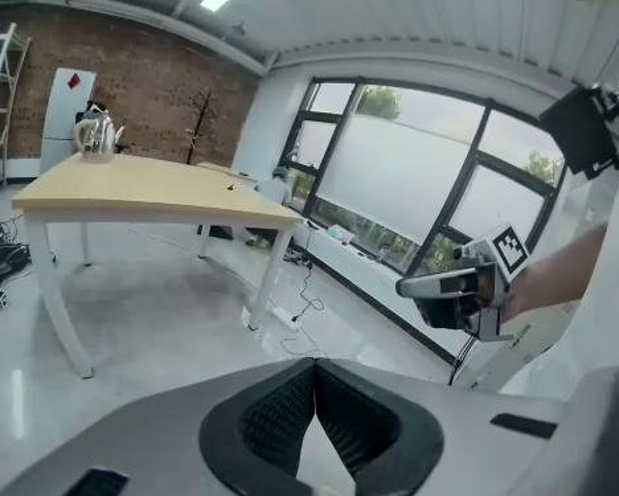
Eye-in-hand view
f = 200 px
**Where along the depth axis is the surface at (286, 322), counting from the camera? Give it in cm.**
About 127.6 centimetres from the camera.

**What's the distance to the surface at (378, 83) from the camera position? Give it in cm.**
215.5 centimetres from the camera.

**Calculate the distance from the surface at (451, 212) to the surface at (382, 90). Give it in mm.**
Estimated: 1775 millimetres.

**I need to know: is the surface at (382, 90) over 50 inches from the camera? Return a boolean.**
true

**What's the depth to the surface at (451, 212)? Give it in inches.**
That's 69.7 inches.

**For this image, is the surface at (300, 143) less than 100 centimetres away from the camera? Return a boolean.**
false

